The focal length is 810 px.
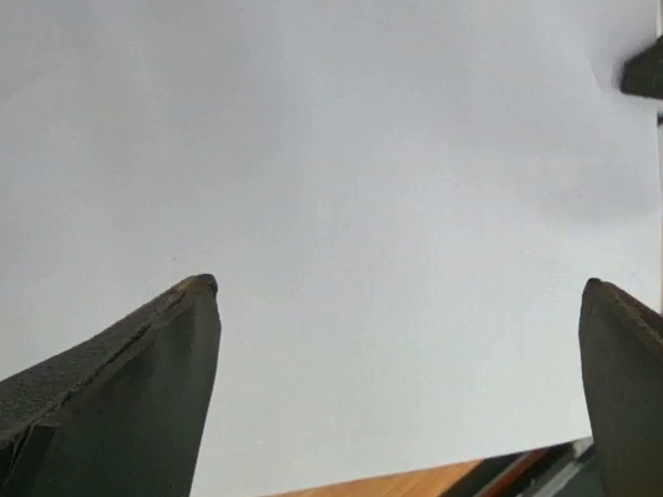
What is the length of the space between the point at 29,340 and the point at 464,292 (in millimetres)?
210

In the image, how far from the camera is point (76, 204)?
0.942 feet

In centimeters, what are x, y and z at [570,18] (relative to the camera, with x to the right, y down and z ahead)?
(12.5, -12.0, 40.8)

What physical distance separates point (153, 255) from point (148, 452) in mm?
204

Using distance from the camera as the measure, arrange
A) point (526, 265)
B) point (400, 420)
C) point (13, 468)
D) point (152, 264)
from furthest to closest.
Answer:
point (526, 265) > point (400, 420) > point (152, 264) > point (13, 468)

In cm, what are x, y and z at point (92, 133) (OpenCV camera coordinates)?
(-8.1, -4.0, 28.4)

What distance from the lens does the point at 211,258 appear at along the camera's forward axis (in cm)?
32.2

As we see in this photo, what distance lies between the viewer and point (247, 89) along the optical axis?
1.034ft

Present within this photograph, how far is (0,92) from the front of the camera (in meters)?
0.27

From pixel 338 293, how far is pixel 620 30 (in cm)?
21.8

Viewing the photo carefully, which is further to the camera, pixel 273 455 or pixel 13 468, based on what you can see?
pixel 273 455

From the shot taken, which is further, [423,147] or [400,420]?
[400,420]

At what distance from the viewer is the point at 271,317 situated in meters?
0.34

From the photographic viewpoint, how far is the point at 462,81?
37.9 cm

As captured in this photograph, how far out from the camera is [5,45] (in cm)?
26.2

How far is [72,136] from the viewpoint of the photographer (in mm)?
281

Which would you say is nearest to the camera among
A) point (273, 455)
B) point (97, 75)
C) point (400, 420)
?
point (97, 75)

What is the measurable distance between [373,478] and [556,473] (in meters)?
0.15

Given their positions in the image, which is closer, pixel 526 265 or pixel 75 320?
pixel 75 320

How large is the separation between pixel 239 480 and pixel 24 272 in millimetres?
132

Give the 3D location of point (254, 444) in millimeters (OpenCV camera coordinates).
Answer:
(-32, 83, 354)

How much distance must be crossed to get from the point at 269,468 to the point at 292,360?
0.05m

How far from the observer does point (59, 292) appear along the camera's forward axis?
0.954 ft
